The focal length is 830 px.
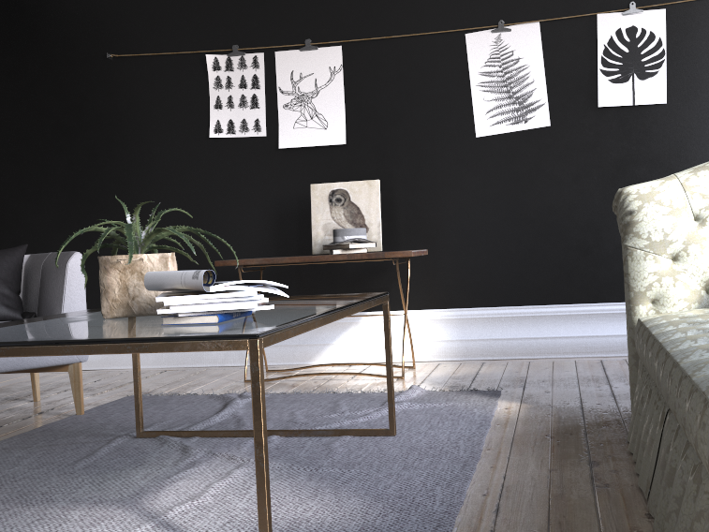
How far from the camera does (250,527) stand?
2.26 metres

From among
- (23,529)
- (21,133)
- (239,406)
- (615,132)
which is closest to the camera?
(23,529)

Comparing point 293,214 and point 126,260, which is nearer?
point 126,260

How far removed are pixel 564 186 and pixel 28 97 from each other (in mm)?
3760

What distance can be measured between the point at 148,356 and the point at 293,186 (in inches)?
60.4

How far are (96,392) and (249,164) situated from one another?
177cm

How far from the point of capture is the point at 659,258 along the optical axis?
3180 millimetres

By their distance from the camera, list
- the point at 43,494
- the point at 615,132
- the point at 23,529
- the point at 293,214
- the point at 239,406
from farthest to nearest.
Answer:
the point at 293,214, the point at 615,132, the point at 239,406, the point at 43,494, the point at 23,529

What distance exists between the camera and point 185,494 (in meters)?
2.63

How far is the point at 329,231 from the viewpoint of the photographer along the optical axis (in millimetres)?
5122

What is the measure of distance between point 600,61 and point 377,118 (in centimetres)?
143

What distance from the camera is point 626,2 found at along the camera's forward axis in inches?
195

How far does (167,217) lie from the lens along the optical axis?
572 cm

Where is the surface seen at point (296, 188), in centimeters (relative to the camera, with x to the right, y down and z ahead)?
(-38, -51, 549)

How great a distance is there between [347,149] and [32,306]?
7.04 feet

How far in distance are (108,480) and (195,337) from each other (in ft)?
4.00

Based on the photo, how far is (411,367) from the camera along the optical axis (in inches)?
196

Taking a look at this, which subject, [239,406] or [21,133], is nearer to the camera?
[239,406]

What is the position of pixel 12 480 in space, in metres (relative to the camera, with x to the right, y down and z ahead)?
(-1.17, 0.74, 2.93)

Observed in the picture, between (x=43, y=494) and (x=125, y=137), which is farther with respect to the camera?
(x=125, y=137)

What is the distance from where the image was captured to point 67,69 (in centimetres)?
586

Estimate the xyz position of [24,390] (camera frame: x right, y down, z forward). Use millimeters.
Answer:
(-1967, 740, 5078)

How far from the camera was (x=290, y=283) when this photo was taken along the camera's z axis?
5522 mm
